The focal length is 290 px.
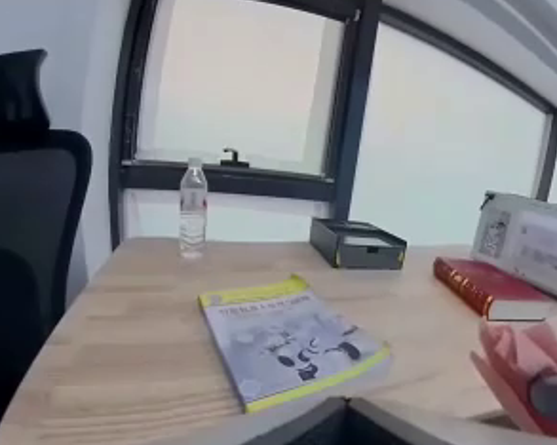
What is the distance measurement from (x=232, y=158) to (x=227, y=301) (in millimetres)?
840

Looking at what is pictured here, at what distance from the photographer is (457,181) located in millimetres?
1455

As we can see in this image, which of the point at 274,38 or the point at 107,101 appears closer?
the point at 107,101

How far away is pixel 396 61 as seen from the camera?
1.250 m

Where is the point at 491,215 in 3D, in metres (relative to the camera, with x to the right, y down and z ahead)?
(0.664, -0.038, 0.751)

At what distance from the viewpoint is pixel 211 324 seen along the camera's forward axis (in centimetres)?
38.1

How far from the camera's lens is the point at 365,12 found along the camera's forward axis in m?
1.083

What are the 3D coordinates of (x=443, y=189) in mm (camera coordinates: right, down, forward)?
(915, -210, 1441)

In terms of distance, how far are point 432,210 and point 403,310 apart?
46.46 inches

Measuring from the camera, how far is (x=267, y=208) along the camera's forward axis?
1254 mm

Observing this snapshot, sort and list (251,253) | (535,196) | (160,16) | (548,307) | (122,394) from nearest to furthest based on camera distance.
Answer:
(122,394)
(548,307)
(251,253)
(160,16)
(535,196)

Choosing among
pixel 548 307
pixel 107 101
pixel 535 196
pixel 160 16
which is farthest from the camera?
pixel 535 196

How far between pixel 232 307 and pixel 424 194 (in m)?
1.334

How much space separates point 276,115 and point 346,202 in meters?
0.481

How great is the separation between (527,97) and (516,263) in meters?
1.617

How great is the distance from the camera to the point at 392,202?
4.516ft

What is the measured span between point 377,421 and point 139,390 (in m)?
0.285

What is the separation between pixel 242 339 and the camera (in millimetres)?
349

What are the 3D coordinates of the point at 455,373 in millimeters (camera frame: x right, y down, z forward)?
(225, 197, 293)

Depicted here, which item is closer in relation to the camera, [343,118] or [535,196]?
[343,118]

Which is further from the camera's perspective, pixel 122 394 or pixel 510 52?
pixel 510 52

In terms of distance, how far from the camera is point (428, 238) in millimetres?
1476

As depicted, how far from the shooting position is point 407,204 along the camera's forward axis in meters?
1.402
